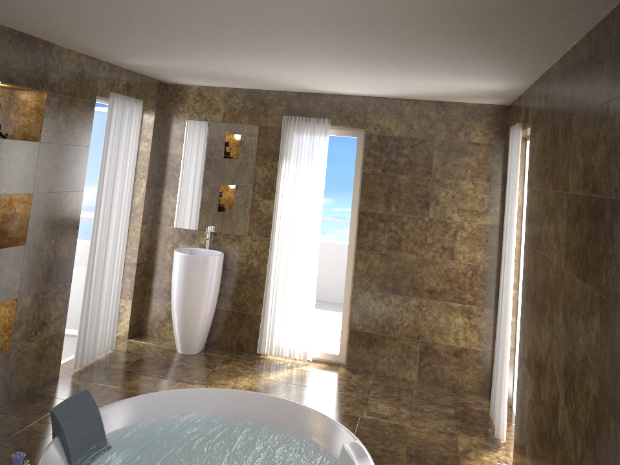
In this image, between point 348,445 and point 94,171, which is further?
point 94,171

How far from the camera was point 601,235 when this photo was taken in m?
2.14

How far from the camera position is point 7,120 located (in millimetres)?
3938

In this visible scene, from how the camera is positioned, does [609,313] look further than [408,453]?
No

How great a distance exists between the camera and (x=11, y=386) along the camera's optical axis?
4.17 m

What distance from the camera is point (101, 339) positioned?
16.7ft

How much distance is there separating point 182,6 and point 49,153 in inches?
80.2

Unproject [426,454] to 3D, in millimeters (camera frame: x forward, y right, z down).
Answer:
(4050, 761, 1408)

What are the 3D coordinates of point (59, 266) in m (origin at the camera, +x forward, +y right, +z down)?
(4.41, -1.90, 0.24)

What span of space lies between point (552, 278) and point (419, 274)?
7.43 ft

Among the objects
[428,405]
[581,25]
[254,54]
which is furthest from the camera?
[428,405]

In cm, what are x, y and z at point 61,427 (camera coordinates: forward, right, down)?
(336, -136, 103)

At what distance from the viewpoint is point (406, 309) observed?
5.27 metres

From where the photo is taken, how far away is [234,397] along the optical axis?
4.19 meters

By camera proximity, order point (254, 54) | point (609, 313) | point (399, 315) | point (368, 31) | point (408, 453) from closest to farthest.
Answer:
1. point (609, 313)
2. point (368, 31)
3. point (254, 54)
4. point (408, 453)
5. point (399, 315)

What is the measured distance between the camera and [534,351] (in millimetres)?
3396

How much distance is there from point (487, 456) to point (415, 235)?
5.89 feet

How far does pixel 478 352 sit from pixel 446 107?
2.15 metres

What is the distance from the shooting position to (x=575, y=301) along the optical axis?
98.4 inches

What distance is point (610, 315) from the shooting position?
2033 mm

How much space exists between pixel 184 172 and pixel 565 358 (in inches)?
156

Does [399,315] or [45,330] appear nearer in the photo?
[45,330]

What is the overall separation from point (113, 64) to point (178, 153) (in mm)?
1253
